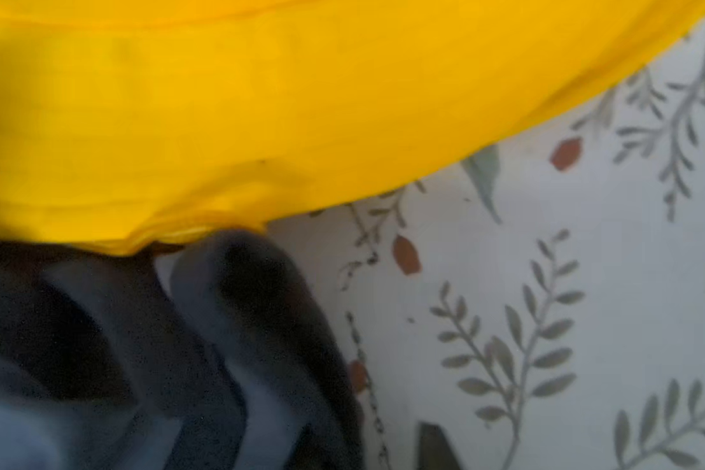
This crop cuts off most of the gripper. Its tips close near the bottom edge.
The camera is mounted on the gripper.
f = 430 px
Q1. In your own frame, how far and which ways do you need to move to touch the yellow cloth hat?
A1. I'd say 36 millimetres to the left, 78 millimetres up and 56 millimetres forward.

